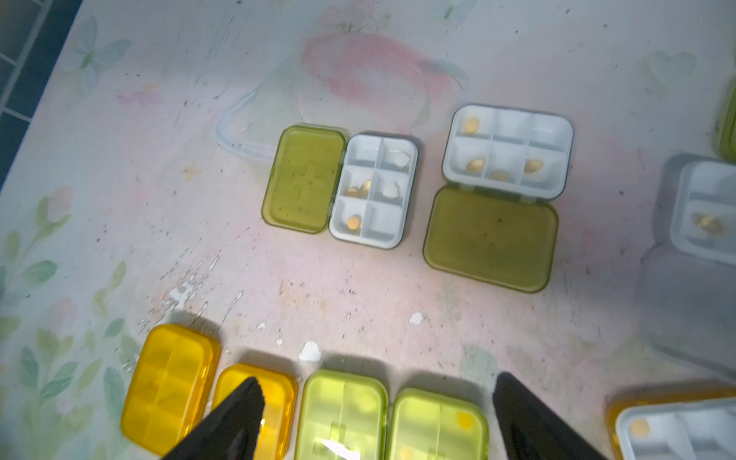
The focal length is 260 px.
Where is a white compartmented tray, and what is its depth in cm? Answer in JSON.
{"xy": [379, 158], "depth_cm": 24.4}
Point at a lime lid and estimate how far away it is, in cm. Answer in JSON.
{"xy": [303, 181], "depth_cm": 26.6}
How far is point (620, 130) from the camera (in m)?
0.219
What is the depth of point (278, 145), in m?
0.276
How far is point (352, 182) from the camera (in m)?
0.256
